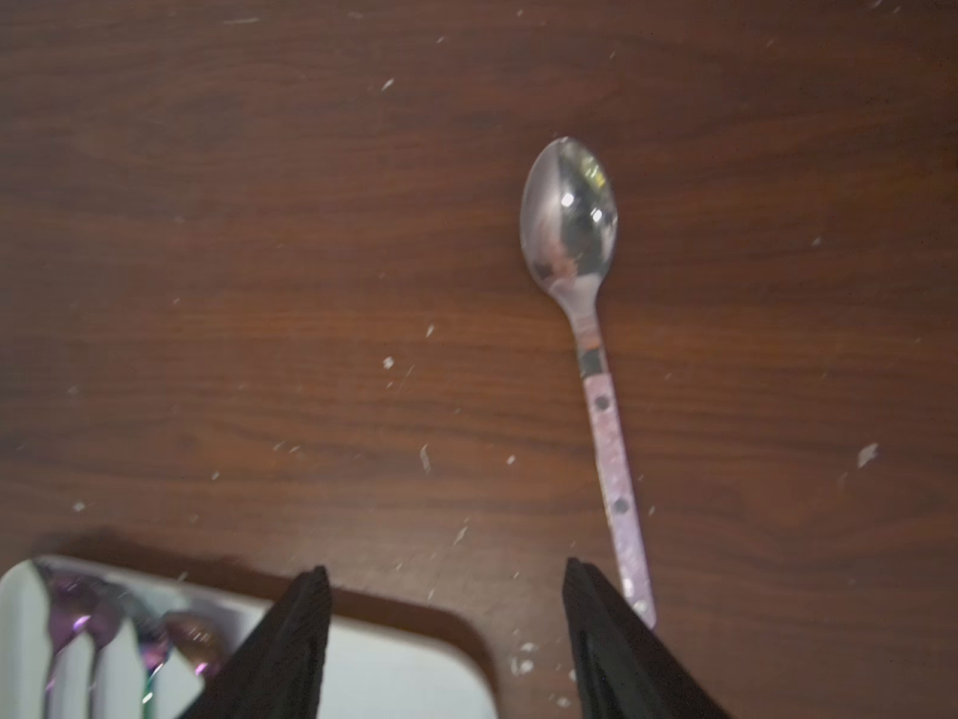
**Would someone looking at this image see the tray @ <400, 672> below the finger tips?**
Yes.

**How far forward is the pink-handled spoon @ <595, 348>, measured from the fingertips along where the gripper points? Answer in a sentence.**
That'd be 106 millimeters.

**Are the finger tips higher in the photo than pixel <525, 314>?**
No.

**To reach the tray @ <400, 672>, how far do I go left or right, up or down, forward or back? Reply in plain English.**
14 millimeters to the left, 144 millimeters down and 59 millimeters forward, relative to the hand.

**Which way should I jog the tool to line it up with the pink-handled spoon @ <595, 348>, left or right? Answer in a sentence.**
That's right.

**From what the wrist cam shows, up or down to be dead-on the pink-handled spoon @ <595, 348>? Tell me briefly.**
Up from the camera's view.

